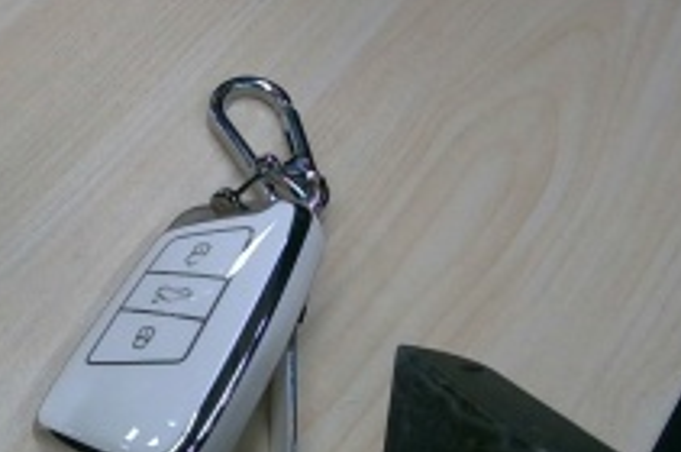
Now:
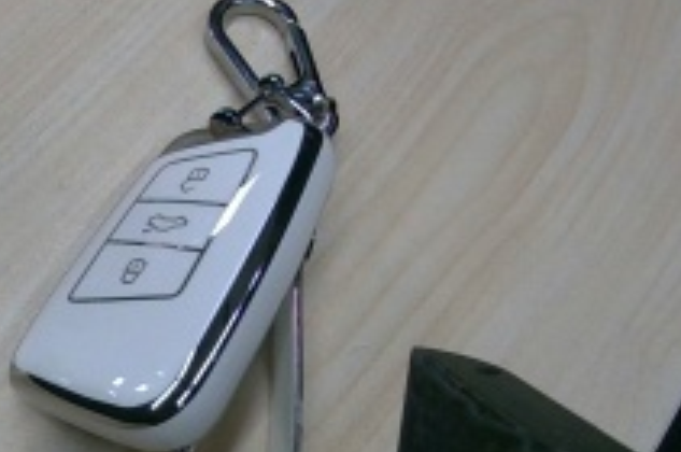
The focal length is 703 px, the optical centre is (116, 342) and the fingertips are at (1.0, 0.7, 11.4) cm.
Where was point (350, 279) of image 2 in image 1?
[342, 338]
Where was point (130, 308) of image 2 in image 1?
[141, 371]
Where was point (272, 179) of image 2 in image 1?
[267, 254]
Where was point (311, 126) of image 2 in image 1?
[301, 207]
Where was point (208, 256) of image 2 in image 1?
[210, 325]
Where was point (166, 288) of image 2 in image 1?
[173, 354]
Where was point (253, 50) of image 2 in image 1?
[251, 130]
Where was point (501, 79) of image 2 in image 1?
[478, 153]
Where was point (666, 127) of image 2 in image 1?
[632, 194]
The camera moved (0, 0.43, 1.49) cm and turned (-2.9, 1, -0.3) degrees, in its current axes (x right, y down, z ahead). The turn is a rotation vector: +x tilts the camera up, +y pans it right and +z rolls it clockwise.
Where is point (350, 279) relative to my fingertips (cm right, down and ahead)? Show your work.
In image 1: (342, 338)
Lens distortion: small
With the camera's turn undone = (342, 338) rotated by (2.9, -1, 0.3) degrees = (329, 304)
Parallax in y = 304 - 279 = 25 px
Pixels from centre = 304 - 342 = -38 px
Depth = (focal length * move down - pixels from centre * move ahead) / parallax = (703 * 0.43 - (-38) * 1.49) / 25 = (302.29 - (-56.62)) / 25 = 358.91 / 25 = 14.4 cm
Right of the camera = (x - centre x) * depth / focal length = (350 - 116) * 14.4 / 703 = 4.8 cm
Down from the camera = (y - centre y) * depth / focal length = (279 - 342) * 14.4 / 703 = -1.3 cm
From the fingertips = (right, down, depth) - fingertips = (4.8, -1.3, 14.4) - (1.0, 0.7, 11.4) = (3.8, -2.0, 3.0) cm
Between the fingers? no
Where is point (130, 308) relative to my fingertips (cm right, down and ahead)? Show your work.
In image 1: (141, 371)
Lens distortion: small
With the camera's turn undone = (141, 371) rotated by (2.9, -1, 0.3) degrees = (129, 335)
Parallax in y = 335 - 308 = 27 px
Pixels from centre = 335 - 342 = -7 px
Depth = (focal length * move down - pixels from centre * move ahead) / parallax = (703 * 0.43 - (-7) * 1.49) / 27 = (302.29 - (-10.43)) / 27 = 312.72 / 27 = 11.6 cm
Right of the camera = (x - centre x) * depth / focal length = (130 - 116) * 11.6 / 703 = 0.2 cm
Down from the camera = (y - centre y) * depth / focal length = (308 - 342) * 11.6 / 703 = -0.6 cm
From the fingertips = (right, down, depth) - fingertips = (0.2, -0.6, 11.6) - (1.0, 0.7, 11.4) = (-0.8, -1.3, 0.2) cm
Between the fingers? maybe
